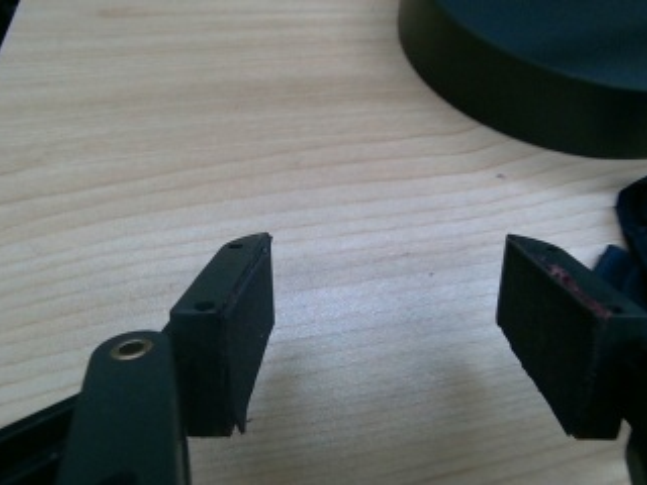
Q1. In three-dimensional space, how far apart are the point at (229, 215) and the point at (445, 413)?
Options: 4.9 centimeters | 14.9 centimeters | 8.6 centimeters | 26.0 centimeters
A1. 8.6 centimeters

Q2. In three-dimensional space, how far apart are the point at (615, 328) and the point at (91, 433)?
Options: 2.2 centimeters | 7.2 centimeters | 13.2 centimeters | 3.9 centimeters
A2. 7.2 centimeters

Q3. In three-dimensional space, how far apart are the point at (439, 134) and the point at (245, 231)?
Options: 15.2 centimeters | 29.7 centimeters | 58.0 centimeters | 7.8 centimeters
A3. 7.8 centimeters

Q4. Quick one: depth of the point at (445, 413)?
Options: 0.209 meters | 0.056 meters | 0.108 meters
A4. 0.108 meters

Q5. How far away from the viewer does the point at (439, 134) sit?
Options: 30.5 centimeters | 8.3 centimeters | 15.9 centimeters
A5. 15.9 centimeters

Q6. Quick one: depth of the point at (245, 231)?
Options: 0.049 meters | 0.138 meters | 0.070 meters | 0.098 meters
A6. 0.138 meters

